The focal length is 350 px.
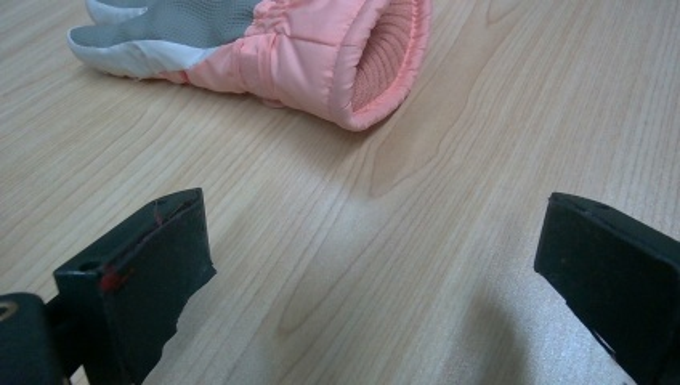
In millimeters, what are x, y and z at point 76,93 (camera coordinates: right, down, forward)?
(-151, -57, 197)

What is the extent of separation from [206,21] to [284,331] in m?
0.141

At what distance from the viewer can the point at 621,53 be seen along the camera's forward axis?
6.51 inches

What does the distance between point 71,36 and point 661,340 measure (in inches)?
10.55

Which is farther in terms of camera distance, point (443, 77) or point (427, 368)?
point (443, 77)

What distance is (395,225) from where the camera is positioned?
12.9 centimetres

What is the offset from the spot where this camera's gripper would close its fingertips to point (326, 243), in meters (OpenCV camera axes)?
(-0.015, 0.011, 0.014)

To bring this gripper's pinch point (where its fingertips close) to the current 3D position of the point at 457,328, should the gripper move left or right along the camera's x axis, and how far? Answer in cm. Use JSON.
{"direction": "right", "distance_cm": 2.7}

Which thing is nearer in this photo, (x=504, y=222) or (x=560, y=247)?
(x=560, y=247)

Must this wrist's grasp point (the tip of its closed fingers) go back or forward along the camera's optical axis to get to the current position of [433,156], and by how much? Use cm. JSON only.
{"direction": "forward", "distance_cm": 3.0}

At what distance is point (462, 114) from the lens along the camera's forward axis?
0.155 m

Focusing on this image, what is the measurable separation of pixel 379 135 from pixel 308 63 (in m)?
0.043

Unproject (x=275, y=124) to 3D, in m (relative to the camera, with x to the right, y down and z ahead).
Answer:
(-0.031, -0.033, 0.165)

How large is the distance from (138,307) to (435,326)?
82mm

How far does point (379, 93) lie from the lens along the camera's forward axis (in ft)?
0.508

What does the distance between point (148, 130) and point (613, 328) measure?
0.192 m

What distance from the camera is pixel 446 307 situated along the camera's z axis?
111mm

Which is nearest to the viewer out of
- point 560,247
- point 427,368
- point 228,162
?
point 560,247

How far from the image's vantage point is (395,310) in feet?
0.367

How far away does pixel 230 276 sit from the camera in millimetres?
125

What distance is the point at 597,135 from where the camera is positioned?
0.141 m

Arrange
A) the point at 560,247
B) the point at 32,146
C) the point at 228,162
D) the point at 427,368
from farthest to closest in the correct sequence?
the point at 32,146, the point at 228,162, the point at 427,368, the point at 560,247

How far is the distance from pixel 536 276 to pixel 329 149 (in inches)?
3.61

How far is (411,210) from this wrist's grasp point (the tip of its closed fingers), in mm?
25

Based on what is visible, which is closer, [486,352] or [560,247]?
[560,247]

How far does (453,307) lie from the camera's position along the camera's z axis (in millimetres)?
110

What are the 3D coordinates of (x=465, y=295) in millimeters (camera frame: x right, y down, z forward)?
(40, 33, 112)
